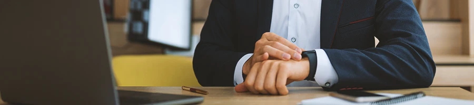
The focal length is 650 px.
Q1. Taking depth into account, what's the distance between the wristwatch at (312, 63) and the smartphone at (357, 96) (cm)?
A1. 22.7 cm.

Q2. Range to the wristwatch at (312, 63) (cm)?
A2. 133.0 cm.

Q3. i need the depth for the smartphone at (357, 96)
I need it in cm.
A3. 111.6 cm.

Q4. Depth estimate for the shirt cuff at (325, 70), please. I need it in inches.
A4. 52.3 in.

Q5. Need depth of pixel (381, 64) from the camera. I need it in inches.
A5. 53.3 in.

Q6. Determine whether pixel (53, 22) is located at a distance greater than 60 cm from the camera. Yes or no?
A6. Yes.

